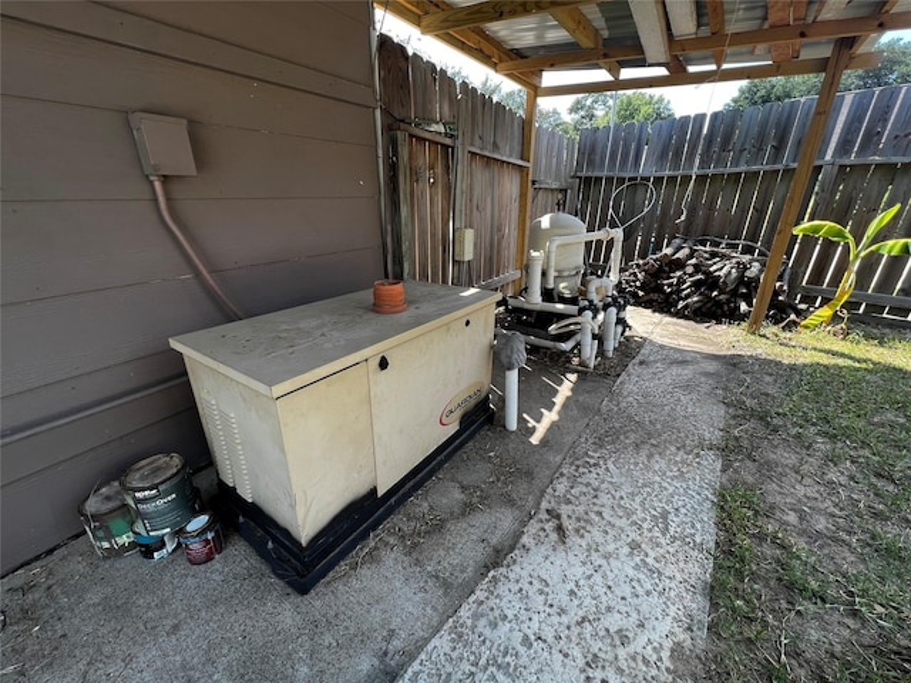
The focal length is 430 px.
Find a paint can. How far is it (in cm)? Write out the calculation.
Location: (108, 521)
Endpoints: (101, 487), (116, 557)
Span in the image = sqrt((116 - 101)^2 + (557 - 487)^2) = 72 px
True span: about 18.5 cm
Distance = focal length * true span / span in the image = 430 * 18.5 / 72 = 110.5 cm
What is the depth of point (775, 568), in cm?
116.0
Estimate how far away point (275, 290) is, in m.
1.455
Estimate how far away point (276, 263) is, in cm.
144.0
